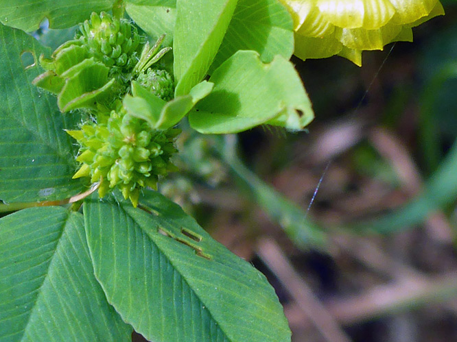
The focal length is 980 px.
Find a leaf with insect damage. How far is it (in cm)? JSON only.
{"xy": [186, 290], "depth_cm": 5.6}
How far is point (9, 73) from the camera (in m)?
0.057
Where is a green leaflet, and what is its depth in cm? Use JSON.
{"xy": [22, 330], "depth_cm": 5.4}
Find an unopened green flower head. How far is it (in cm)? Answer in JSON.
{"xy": [123, 153], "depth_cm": 5.3}
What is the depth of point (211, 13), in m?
0.050
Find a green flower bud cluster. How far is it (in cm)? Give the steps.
Location: (104, 108)
Edge pixels: (91, 15), (135, 204)
Apparent span = sqrt((135 - 91)^2 + (204 - 15)^2) = 194 px
Actual span: about 1.1 cm
Depth = focal length * actual span / apparent span = 980 * 1.1 / 194 = 5.6 cm
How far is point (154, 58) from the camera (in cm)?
5.5
